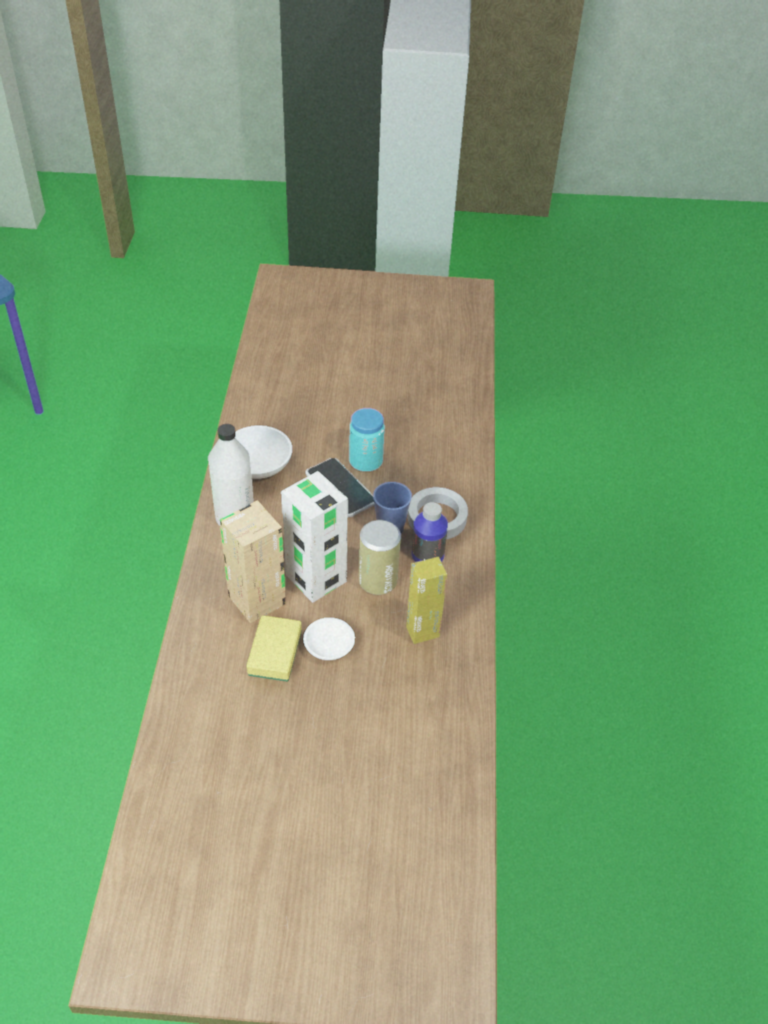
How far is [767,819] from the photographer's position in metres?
2.474

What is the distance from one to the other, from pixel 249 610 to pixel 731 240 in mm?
3129

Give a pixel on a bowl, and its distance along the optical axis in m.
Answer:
(329,639), 1.725 m

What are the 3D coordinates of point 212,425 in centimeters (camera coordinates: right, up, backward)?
(-53.6, 27.0, -331.9)

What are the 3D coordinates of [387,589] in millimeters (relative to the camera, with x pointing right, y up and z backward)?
(6, -130, -1786)

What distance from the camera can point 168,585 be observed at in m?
2.882

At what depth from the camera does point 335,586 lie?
5.897ft

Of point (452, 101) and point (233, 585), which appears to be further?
point (452, 101)

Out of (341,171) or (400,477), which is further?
(341,171)

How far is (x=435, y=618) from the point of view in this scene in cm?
169.6

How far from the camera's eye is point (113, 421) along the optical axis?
3.316m

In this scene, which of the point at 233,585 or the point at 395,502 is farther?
the point at 395,502

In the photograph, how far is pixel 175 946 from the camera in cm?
138.8

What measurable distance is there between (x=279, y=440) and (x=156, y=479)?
1.238 metres

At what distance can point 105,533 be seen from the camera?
9.845 feet

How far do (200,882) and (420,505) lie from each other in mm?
775

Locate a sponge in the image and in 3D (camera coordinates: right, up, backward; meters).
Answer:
[274,648], at (-0.173, -0.216, -1.680)

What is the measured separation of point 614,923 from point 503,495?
4.204ft

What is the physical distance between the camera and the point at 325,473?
197.6 centimetres
